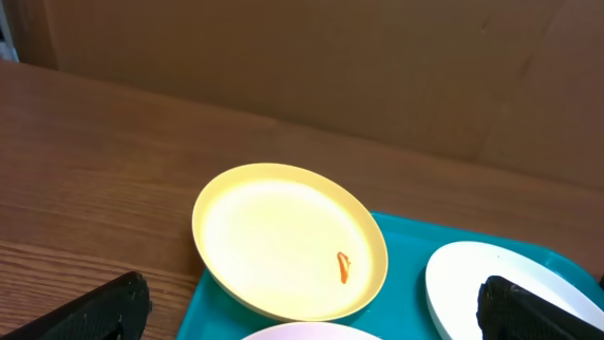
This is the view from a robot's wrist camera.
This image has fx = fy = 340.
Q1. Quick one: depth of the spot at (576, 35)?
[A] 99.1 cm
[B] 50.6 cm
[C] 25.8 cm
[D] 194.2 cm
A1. B

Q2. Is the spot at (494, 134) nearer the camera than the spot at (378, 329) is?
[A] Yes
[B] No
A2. B

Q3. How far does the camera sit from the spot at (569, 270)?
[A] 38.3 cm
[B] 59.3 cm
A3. A

